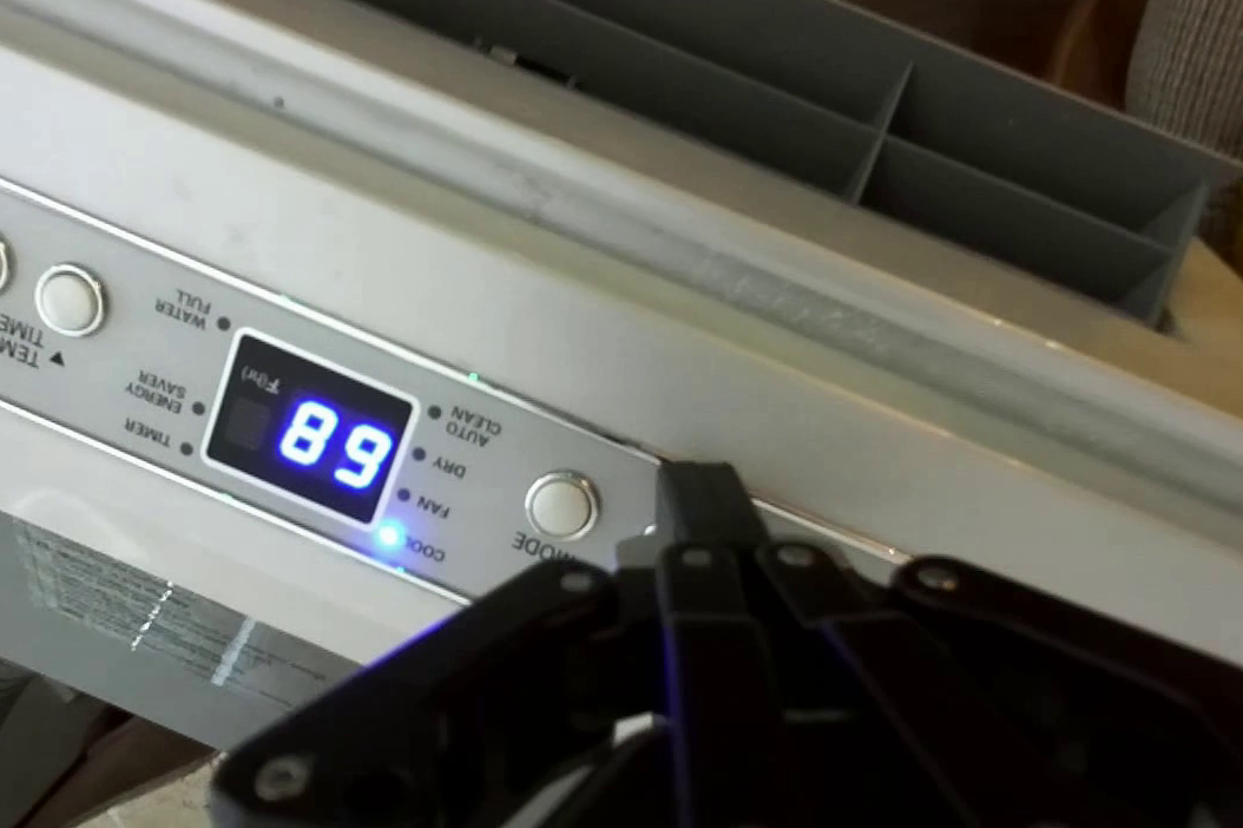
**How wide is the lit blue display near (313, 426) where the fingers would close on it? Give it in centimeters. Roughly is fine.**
4

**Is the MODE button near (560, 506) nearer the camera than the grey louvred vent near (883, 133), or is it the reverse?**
MODE button

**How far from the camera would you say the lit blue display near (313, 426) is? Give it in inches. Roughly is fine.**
7

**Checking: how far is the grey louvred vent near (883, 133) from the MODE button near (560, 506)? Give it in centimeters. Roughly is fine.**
13

